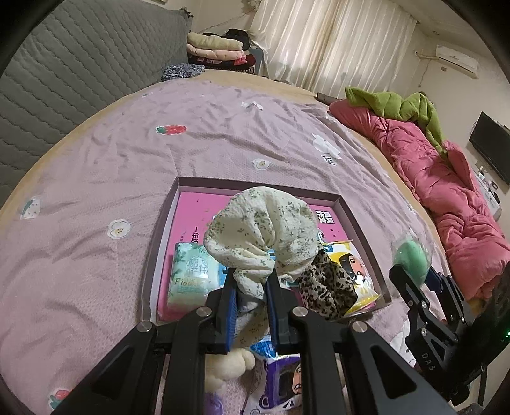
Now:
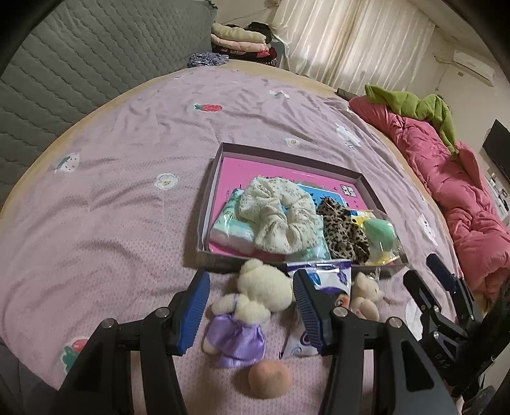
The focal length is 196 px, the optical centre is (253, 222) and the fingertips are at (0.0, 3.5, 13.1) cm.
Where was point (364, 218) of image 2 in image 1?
[342, 253]
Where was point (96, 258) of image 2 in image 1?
[60, 316]
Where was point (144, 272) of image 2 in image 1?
[101, 335]
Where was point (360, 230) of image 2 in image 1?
[339, 270]
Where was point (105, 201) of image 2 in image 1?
[65, 252]
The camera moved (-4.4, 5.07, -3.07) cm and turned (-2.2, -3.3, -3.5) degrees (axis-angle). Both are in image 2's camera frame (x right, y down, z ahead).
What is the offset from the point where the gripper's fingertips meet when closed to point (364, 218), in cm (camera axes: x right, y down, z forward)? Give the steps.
Match in image 1: (342, 253)
Lens distortion: too large to triangulate
Depth by eye ≈ 29.4 cm
Right of the camera ≈ 19.0 cm
Down from the camera ≈ -0.8 cm
From the fingertips = (right, down, depth) − fingertips = (19.0, -0.8, 29.4) − (0.0, 3.5, 13.1) = (19.0, -4.3, 16.3) cm
Would closing now pinch that exact spot? no
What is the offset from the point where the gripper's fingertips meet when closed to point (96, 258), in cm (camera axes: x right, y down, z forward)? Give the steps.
Match in image 1: (60, 316)
Lens distortion: too large to triangulate
Depth by eye ≈ 16.4 cm
Right of the camera ≈ -17.5 cm
Down from the camera ≈ 3.9 cm
From the fingertips = (right, down, depth) − fingertips = (-17.5, 3.9, 16.4) − (0.0, 3.5, 13.1) = (-17.5, 0.4, 3.3) cm
Would closing now pinch that exact spot? no
